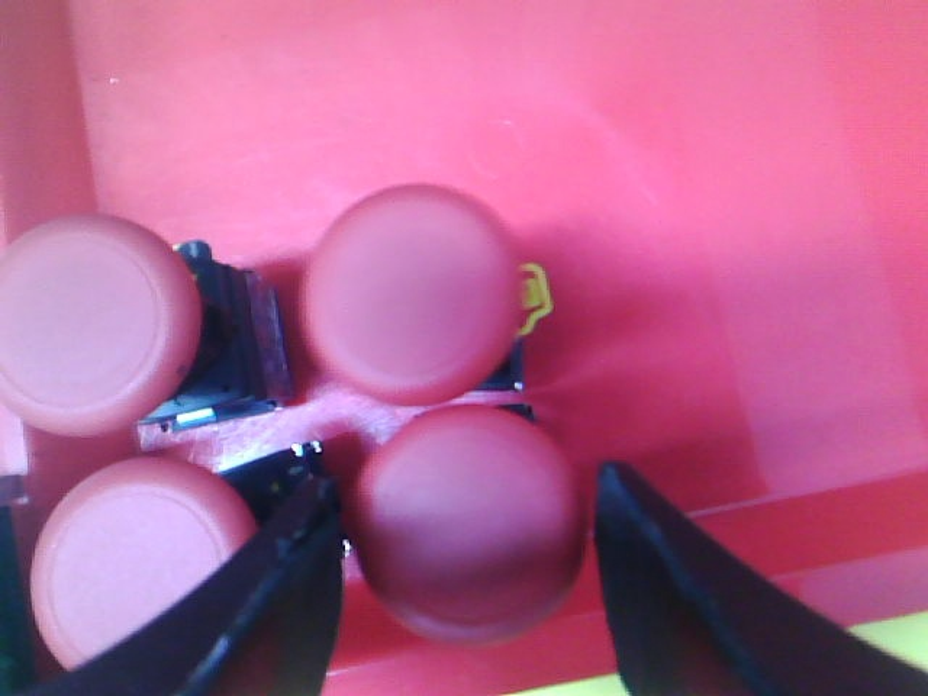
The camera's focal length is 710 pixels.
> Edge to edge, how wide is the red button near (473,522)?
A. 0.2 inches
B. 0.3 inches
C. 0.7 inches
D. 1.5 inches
D. 1.5 inches
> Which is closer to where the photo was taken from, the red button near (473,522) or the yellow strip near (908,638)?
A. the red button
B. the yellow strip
A. the red button
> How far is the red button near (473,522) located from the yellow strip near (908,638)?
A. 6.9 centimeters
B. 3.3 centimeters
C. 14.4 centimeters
C. 14.4 centimeters
